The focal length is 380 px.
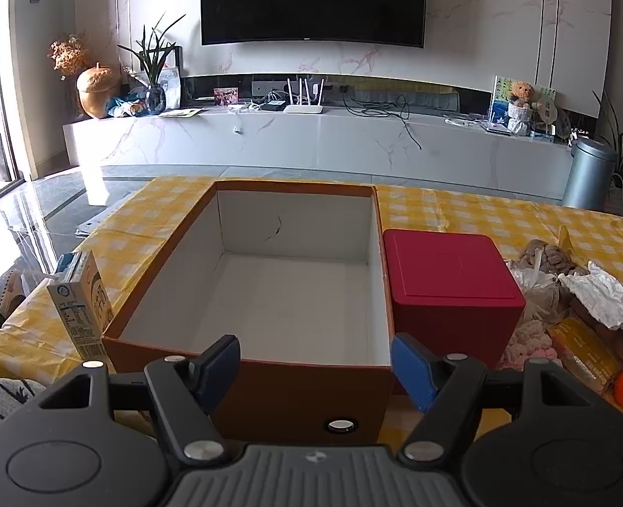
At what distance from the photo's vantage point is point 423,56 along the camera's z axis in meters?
1.756

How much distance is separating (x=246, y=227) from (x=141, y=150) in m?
1.881

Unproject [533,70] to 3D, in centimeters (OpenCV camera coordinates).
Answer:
(124.1, -102.3, 165.2)

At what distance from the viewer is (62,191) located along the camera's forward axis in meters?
1.830

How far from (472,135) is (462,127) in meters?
0.064

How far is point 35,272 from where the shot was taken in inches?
46.79

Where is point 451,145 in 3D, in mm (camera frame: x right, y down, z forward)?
(707, -543, 1755)

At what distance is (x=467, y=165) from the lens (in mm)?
1793

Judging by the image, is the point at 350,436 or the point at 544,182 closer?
the point at 350,436

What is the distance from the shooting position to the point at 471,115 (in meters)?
1.917

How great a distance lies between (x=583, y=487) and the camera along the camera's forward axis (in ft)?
0.139

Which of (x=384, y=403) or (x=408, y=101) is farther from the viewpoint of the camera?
(x=408, y=101)

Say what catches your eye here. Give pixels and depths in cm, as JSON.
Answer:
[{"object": "cardboard box", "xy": [294, 288], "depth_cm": 47.4}]

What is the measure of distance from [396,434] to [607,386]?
0.849 ft

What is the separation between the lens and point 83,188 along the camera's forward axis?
184.9 cm

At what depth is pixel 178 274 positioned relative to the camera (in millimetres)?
379

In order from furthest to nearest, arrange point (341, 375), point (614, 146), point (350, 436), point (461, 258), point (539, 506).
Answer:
point (614, 146) → point (461, 258) → point (350, 436) → point (341, 375) → point (539, 506)

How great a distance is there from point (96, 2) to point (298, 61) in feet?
4.865
